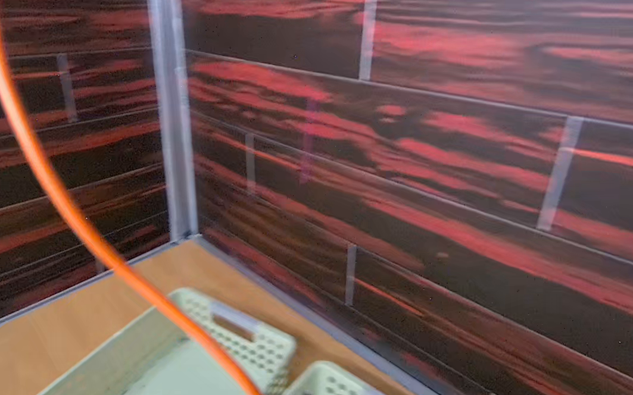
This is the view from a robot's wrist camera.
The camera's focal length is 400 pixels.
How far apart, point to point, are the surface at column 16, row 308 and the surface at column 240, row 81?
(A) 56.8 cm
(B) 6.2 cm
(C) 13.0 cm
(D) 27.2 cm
A
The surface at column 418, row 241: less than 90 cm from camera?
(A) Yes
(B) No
A
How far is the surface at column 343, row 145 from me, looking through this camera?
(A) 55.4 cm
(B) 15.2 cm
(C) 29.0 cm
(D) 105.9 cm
A
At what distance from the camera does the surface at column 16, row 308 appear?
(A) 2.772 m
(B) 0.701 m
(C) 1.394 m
B
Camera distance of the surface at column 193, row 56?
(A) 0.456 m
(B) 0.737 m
B
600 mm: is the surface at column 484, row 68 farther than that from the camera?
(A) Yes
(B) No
B
